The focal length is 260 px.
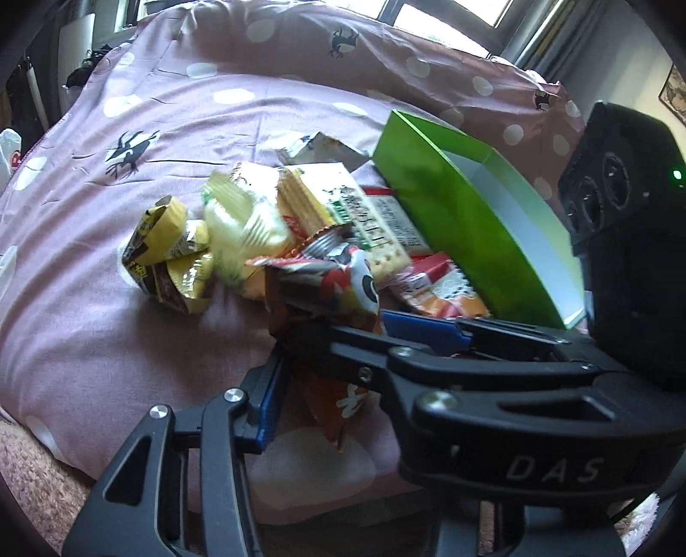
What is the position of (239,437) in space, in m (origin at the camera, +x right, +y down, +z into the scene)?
(-0.030, 0.045, 0.061)

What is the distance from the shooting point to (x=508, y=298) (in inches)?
6.10

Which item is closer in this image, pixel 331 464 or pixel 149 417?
pixel 149 417

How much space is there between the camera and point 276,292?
8.9 centimetres

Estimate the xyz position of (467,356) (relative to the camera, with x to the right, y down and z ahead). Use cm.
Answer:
(6.2, 3.9, 11.9)

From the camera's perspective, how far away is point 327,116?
34.1 cm

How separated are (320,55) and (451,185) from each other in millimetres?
515

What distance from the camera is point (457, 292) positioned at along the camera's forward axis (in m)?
0.175

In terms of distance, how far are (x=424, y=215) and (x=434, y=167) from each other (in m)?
0.045

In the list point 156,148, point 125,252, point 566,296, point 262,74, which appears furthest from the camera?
point 262,74

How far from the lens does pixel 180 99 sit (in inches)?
10.45

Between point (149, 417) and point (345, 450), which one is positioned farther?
point (345, 450)

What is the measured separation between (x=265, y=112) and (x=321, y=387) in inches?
13.88

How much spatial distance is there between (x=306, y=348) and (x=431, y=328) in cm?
6.5

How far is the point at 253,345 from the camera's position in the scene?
0.135m

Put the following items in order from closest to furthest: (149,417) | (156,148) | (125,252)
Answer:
(149,417)
(125,252)
(156,148)

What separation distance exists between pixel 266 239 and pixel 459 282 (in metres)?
0.137

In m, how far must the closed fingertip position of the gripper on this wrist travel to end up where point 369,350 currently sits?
0.053

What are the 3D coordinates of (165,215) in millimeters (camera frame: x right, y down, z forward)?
(-86, -31, 103)

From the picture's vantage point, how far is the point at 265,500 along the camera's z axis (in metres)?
0.098

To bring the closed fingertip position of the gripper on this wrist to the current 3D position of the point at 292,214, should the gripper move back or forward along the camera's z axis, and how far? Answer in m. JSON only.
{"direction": "forward", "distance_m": 0.037}

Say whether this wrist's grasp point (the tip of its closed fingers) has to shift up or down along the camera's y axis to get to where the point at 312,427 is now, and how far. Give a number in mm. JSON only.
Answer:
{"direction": "down", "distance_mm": 42}

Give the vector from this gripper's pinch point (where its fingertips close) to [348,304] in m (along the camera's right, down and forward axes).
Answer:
(0.002, -0.026, -0.039)

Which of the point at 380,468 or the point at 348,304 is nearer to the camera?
the point at 348,304

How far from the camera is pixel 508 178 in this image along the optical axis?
0.309 meters

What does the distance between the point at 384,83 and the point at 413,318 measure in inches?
23.56

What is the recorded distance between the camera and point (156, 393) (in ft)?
0.334
